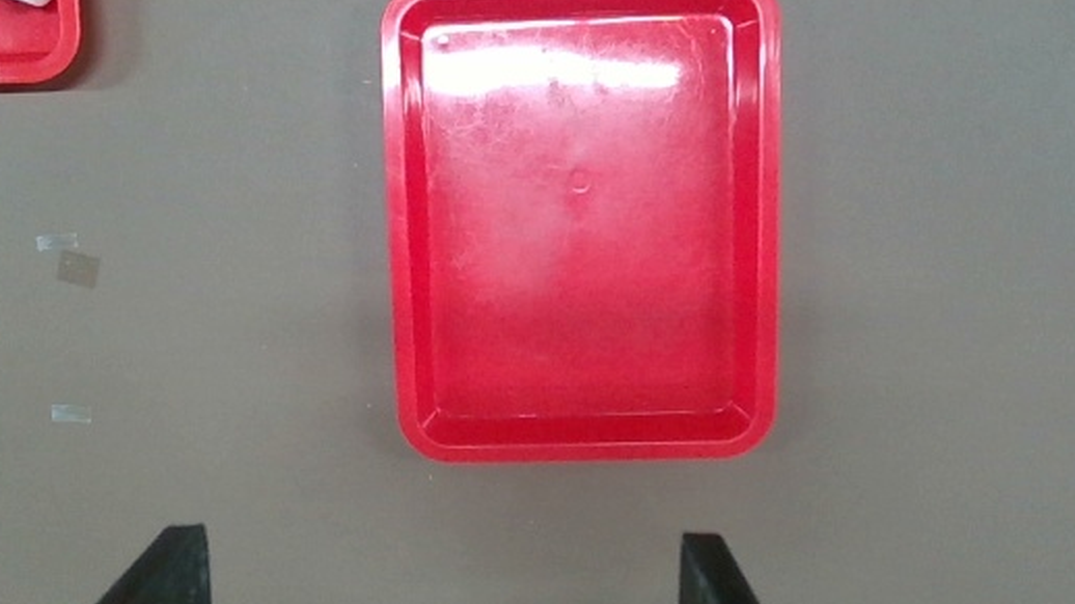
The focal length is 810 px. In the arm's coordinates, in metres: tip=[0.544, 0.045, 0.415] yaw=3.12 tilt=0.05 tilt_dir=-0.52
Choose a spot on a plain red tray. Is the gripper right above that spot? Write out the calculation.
Plain red tray: at (586, 119)
Spot straight below the gripper: (512, 286)
Offset right in the picture: about 0.052 m
Offset up in the picture: about 0.118 m
Picture right, in the arm's axes = (cos(yaw), sin(yaw)) = (cos(3.12), sin(3.12)) = (-1.000, 0.022)
Picture up, in the arm's axes = (-sin(yaw), cos(yaw)) = (-0.022, -1.000)
Move = offset right * picture right + offset up * picture up = 0.052 * (-1.000, 0.022) + 0.118 * (-0.022, -1.000) = (-0.055, -0.117) m
New position = tip + move = (0.544, 0.045) + (-0.055, -0.117) = (0.489, -0.072) m
Distance to move = sqrt((-0.055)^2 + (-0.117)^2) = 0.129 m
Lined up (within 0.02 m)? 0.129 >= 0.02, so no
